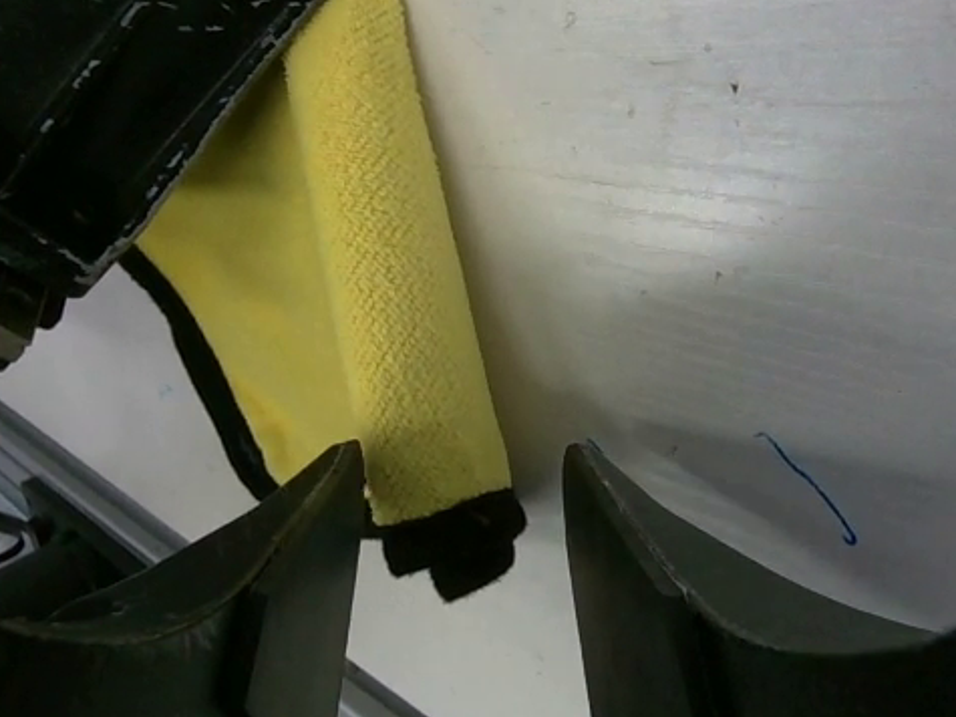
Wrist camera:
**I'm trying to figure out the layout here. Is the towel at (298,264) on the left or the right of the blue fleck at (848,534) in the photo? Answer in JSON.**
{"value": "left"}

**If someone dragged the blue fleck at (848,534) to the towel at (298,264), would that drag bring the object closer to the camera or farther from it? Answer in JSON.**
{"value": "farther"}

